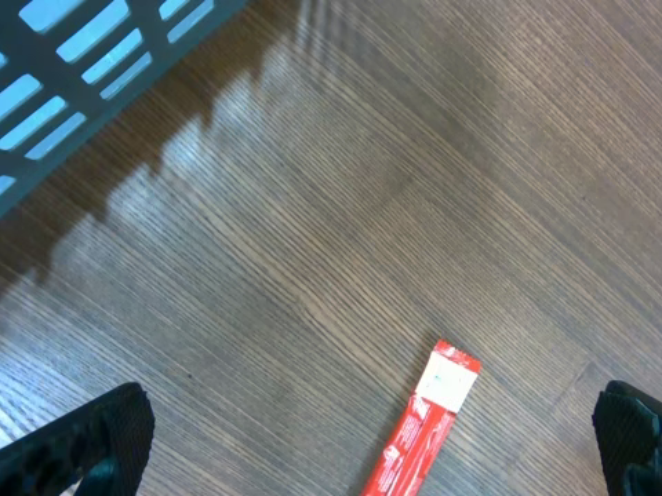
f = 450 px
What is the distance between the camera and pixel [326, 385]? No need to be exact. 25 cm
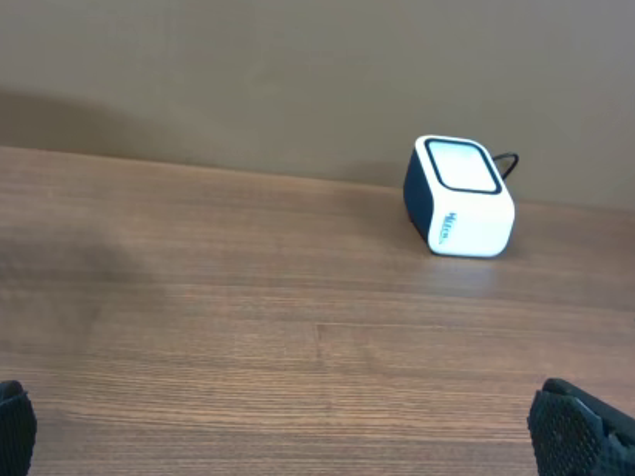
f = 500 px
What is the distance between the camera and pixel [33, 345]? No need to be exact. 32 cm
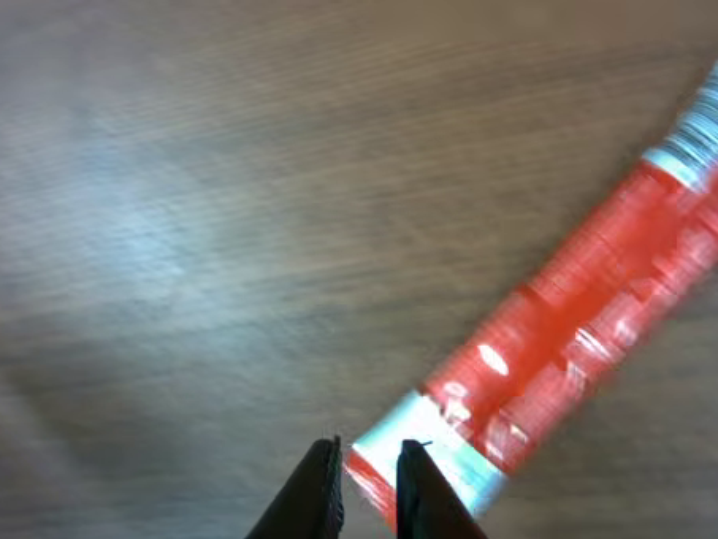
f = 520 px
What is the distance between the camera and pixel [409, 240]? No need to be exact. 15 cm
